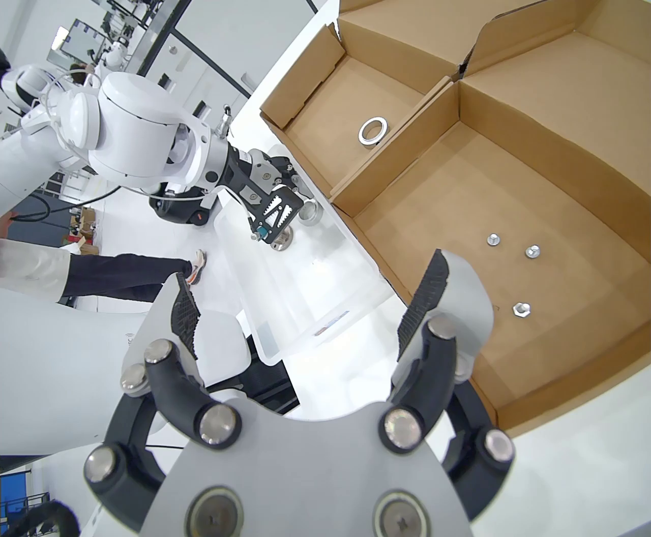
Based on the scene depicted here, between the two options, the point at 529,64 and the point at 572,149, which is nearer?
the point at 572,149

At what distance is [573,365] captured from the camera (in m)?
0.212

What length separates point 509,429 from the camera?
18.5 centimetres

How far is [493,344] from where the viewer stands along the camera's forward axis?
25.6 cm

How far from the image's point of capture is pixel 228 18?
0.716 m

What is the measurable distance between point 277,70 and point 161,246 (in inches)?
96.76

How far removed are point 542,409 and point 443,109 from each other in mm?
343

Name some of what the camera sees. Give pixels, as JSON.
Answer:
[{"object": "similar ring", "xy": [373, 130]}]

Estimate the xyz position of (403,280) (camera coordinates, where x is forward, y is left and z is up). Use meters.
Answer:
(0.329, -0.120, -0.029)

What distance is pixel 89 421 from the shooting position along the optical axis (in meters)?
0.319

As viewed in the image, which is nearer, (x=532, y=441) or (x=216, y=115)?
(x=532, y=441)

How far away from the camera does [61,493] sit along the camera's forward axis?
2.102 metres

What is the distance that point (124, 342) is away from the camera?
389 mm

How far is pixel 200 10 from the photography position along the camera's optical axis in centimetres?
67.3

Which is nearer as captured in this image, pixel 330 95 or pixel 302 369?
pixel 302 369

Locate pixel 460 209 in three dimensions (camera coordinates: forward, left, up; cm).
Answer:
(30.5, -18.8, 6.3)

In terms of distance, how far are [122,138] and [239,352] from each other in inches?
16.72

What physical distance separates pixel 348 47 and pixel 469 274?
57.5 centimetres
